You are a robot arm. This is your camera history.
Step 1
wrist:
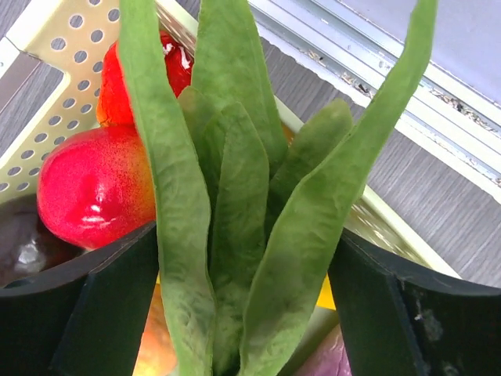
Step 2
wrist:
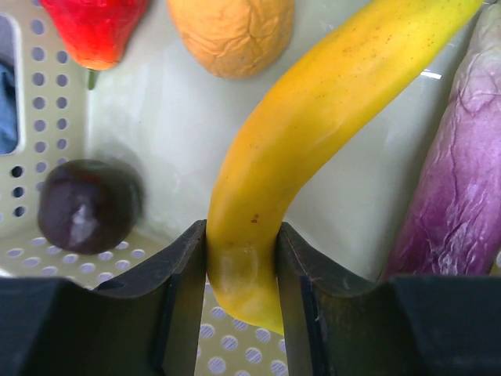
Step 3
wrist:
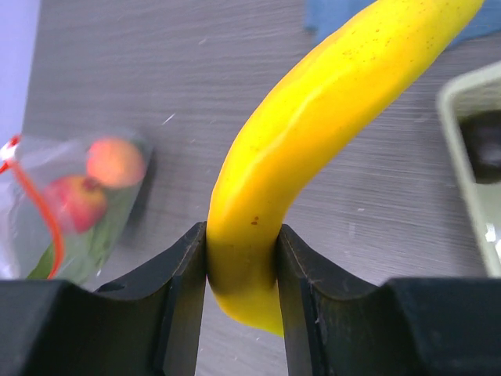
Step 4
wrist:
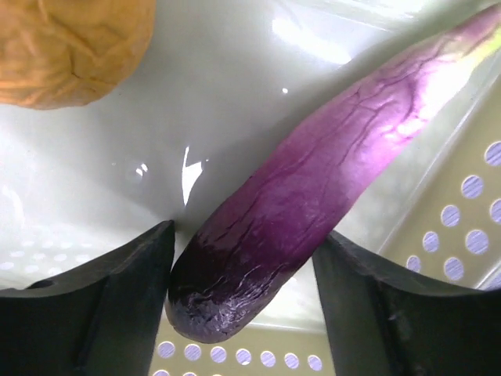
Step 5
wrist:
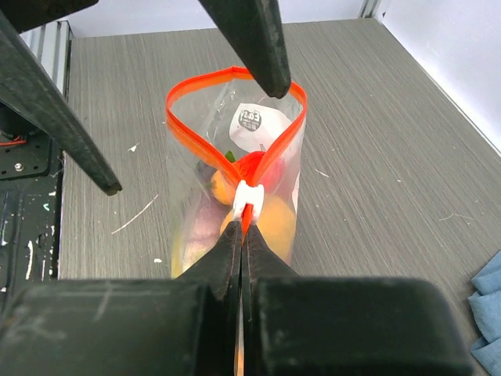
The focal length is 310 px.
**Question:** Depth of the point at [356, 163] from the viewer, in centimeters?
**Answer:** Approx. 49.0 cm.

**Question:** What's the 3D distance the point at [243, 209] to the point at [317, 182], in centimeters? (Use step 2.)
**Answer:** Approx. 8.5 cm.

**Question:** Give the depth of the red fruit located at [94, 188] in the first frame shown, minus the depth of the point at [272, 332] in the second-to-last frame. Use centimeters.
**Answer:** -2.9 cm.

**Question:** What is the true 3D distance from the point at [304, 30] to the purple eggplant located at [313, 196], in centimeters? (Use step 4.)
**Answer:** Approx. 5.7 cm.

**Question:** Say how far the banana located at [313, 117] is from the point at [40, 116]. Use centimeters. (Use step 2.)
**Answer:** Approx. 18.5 cm.

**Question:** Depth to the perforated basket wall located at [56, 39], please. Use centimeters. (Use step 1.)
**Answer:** Approx. 14.9 cm.

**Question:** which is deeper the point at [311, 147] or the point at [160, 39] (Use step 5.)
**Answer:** The point at [160, 39].

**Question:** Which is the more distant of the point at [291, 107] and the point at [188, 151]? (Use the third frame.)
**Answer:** The point at [188, 151].

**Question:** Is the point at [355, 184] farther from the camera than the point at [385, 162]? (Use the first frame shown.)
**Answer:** No.

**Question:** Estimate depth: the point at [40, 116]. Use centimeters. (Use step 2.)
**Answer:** Approx. 19.6 cm.

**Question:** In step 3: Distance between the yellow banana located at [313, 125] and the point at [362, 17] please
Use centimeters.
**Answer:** Approx. 3.6 cm.

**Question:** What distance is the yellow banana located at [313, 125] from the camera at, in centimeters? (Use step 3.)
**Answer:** Approx. 9.6 cm.

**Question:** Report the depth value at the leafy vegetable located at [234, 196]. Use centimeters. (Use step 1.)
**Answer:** Approx. 11.2 cm.

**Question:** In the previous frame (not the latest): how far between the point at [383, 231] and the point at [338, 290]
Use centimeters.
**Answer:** Approx. 6.3 cm.

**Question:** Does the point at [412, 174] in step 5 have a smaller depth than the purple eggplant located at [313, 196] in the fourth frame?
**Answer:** No.

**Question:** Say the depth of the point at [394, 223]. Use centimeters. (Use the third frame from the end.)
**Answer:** Approx. 31.7 cm.

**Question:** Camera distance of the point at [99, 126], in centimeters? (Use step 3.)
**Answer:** Approx. 54.7 cm.

